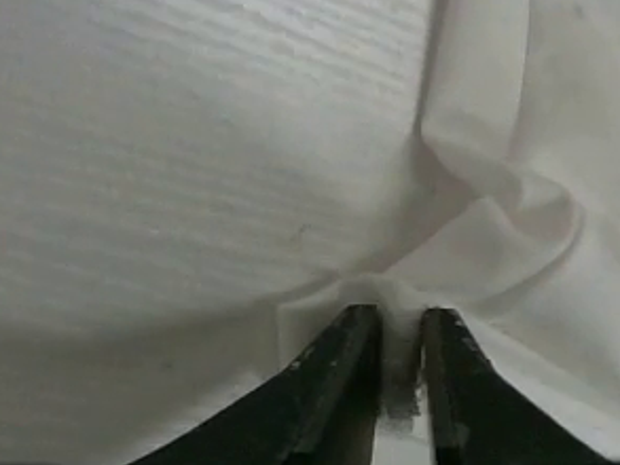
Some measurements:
Comparing the surface at [506, 244] and the surface at [248, 75], the smaller distance from the camera belongs to the surface at [248, 75].
Looking at the surface at [595, 383] and the surface at [242, 13], the one further back is the surface at [595, 383].
From where the picture was taken, the surface at [180, 168] is about 139 mm away.
The distance of the surface at [506, 244] from the surface at [595, 383] is about 50 mm.
